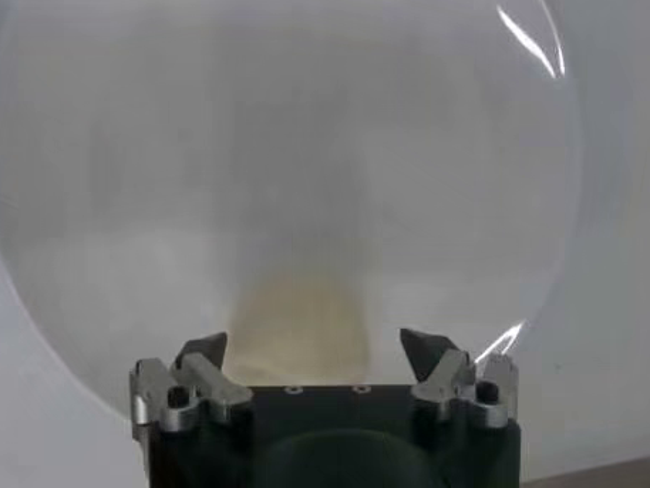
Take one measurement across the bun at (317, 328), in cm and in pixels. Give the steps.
Physical span ≈ 8.2 cm
Opposite edges: (228, 328), (367, 328)
Apparent span = 367 − 228 = 139 px
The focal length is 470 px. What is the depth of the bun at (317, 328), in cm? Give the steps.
Depth = focal length × physical span ÷ apparent span = 470 × 8.2 ÷ 139 = 27.7 cm
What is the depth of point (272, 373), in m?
0.27
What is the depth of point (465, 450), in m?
0.14
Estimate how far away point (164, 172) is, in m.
0.24
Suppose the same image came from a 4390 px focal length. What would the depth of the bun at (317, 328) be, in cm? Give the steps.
Depth = focal length × physical span ÷ apparent span = 4390 × 8.2 ÷ 139 = 259.0 cm
